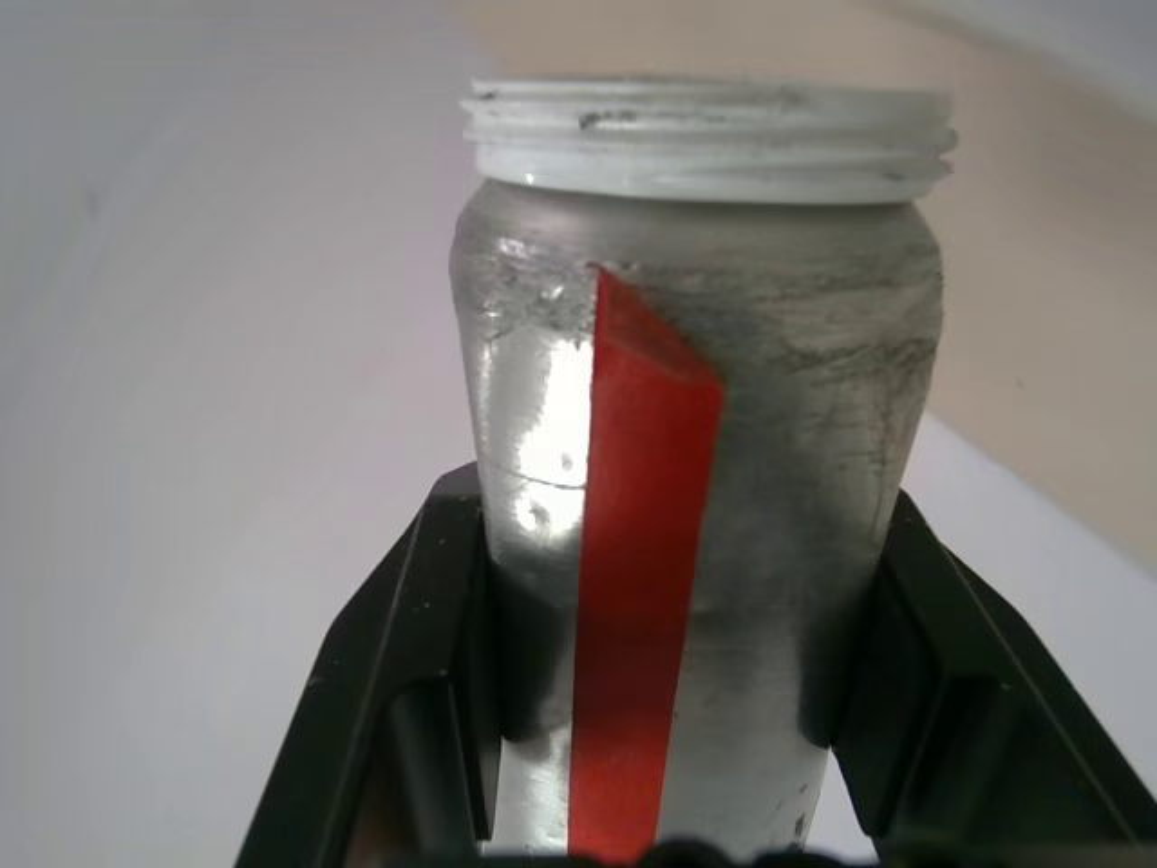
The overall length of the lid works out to 41 millimetres.
